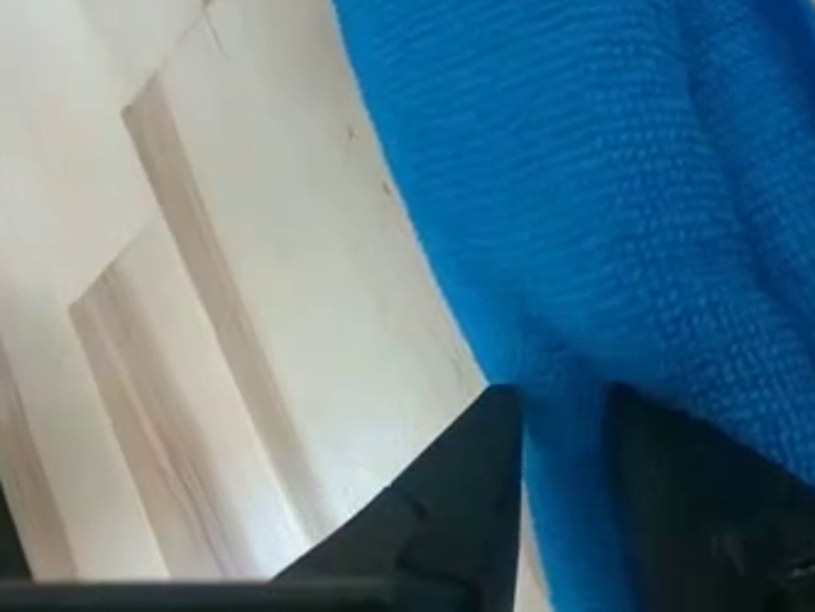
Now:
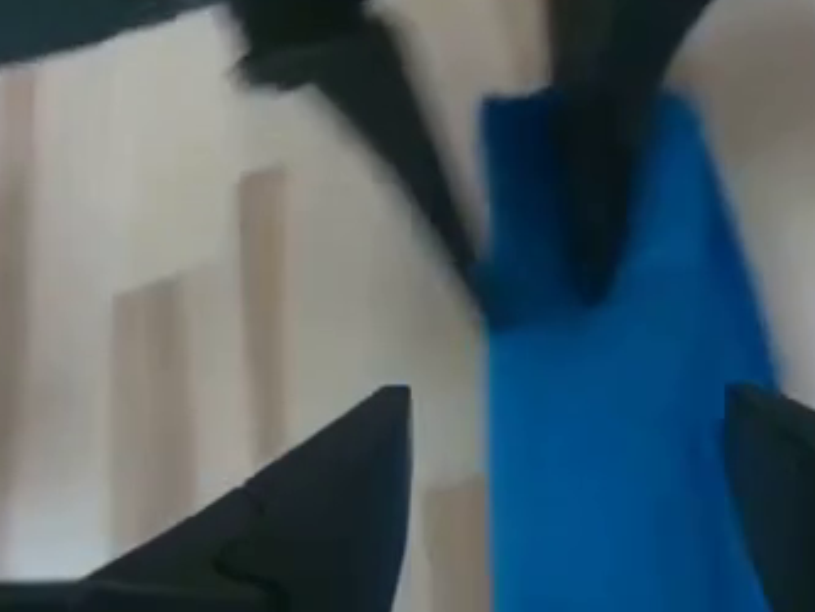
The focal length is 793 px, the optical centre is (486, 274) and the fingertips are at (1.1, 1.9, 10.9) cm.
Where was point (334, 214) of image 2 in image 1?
[225, 109]
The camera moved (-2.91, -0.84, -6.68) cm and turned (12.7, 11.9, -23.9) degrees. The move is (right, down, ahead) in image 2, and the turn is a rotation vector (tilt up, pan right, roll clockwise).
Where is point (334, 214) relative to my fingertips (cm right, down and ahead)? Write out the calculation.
In image 1: (225, 109)
Lens distortion: small
Without the rotation = (225, 109) rotated by (-12.7, -11.9, 23.9) degrees = (105, 146)
Shift in x = 105 - 334 = -229 px
Pixels from centre = 105 - 486 = -381 px
Depth = (focal length * move right - pixels from centre * move ahead) / shift = (793 * (-2.91) - (-381) * (-6.68)) / (-229) = (-2307.63 - 2545.08) / (-229) = -4852.71 / (-229) = 21.2 cm
Right of the camera = (x - centre x) * depth / focal length = (334 - 486) * 21.2 / 793 = -4.1 cm
Down from the camera = (y - centre y) * depth / focal length = (214 - 274) * 21.2 / 793 = -1.6 cm
Offset = (right, down, depth) - fingertips = (-4.1, -1.6, 21.2) - (1.1, 1.9, 10.9) = (-5.2, -3.5, 10.3) cm
Between the fingers? no
